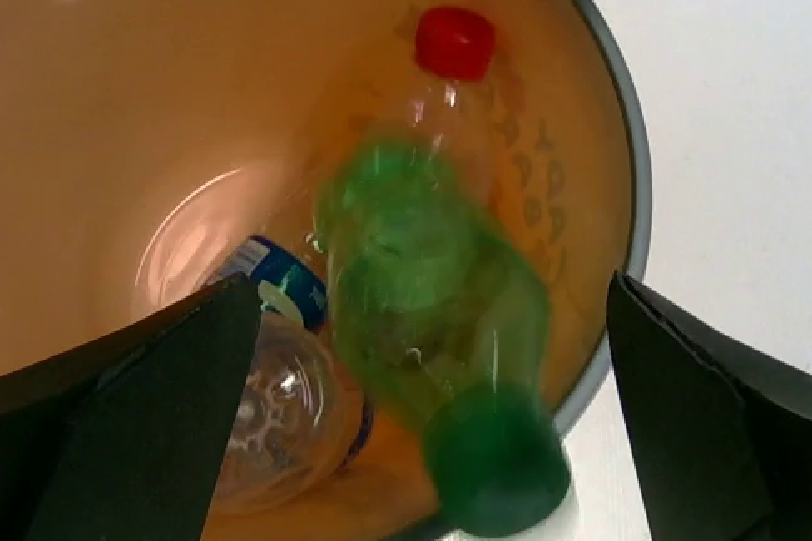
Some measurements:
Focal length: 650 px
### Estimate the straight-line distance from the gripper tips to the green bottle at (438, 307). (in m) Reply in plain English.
The fingertips are 0.050 m from the green bottle at (438, 307).

